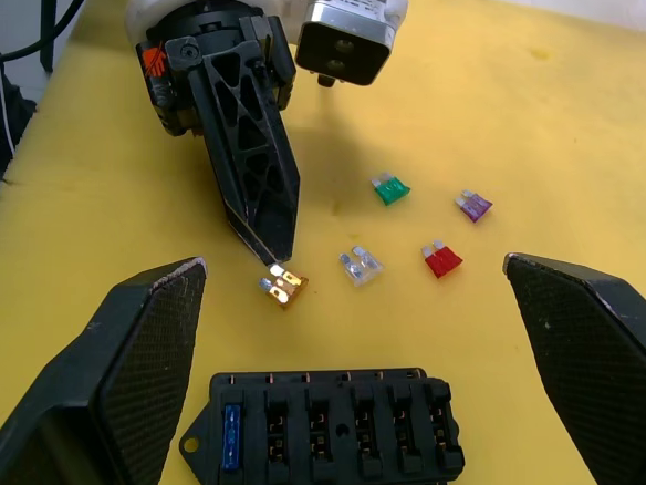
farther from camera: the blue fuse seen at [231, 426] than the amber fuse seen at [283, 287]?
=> nope
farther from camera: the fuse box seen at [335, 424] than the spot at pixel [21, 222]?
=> nope
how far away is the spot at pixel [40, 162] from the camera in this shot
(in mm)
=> around 211 millimetres
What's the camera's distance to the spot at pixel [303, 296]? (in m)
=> around 0.21 metres
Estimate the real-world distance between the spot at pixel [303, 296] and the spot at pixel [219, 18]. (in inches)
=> around 5 inches
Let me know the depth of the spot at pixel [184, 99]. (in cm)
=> around 18 centimetres
